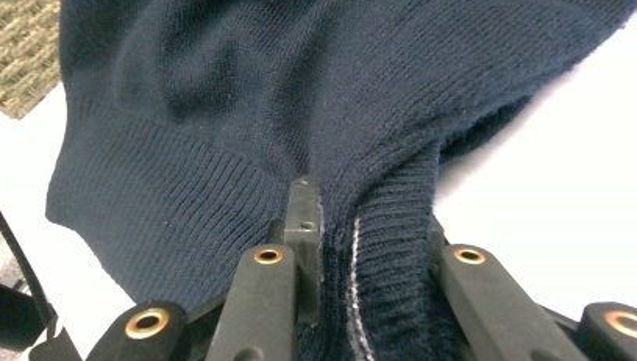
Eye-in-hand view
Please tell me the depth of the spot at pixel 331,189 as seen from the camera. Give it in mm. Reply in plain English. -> The z-distance from the camera to the spot at pixel 331,189 is 87 millimeters.
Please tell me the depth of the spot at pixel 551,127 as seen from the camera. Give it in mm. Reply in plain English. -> The z-distance from the camera to the spot at pixel 551,127 is 133 millimeters.
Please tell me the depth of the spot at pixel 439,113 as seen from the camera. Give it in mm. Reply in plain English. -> The z-distance from the camera to the spot at pixel 439,113 is 85 millimeters.
